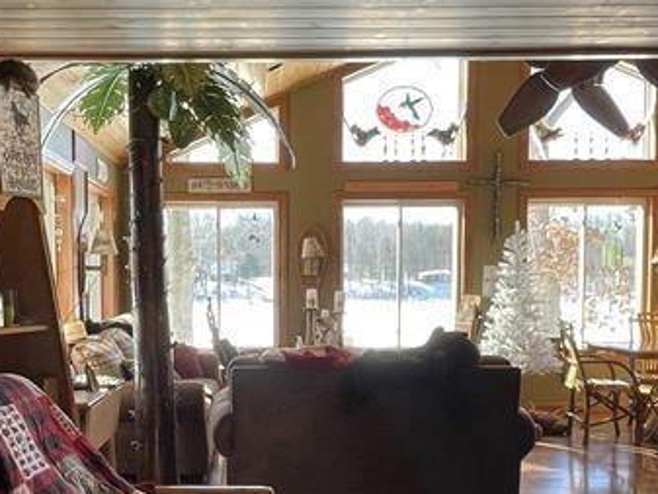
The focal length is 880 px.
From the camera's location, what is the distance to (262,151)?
9460 millimetres

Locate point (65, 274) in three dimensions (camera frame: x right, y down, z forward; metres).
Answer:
(-1.96, 0.20, 6.44)

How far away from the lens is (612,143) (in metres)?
9.63

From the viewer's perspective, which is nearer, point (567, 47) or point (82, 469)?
point (82, 469)

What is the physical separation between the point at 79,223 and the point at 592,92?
3.87m

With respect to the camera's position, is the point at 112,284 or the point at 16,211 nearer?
the point at 16,211

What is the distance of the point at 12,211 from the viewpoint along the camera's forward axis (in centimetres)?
307

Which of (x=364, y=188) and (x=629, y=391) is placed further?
(x=364, y=188)

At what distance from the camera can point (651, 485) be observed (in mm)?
5471

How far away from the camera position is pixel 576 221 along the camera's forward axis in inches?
378

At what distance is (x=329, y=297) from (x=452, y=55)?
6.20m

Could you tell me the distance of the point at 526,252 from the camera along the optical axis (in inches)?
363

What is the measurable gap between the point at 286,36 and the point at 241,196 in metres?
6.33

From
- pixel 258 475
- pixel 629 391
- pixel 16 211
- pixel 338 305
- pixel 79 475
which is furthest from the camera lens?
pixel 338 305

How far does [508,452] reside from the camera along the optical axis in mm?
4301

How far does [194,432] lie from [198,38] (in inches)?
104

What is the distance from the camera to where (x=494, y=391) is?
14.1ft

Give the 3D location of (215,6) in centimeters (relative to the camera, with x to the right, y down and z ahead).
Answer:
(-35, -73, 275)

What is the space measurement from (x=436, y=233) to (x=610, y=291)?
1912mm

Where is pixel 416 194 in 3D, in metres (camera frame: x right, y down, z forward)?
(0.90, -0.54, 9.48)

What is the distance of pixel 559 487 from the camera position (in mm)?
5373

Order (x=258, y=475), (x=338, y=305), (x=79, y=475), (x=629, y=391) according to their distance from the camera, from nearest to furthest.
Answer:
(x=79, y=475) < (x=258, y=475) < (x=629, y=391) < (x=338, y=305)

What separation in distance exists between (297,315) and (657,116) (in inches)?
166
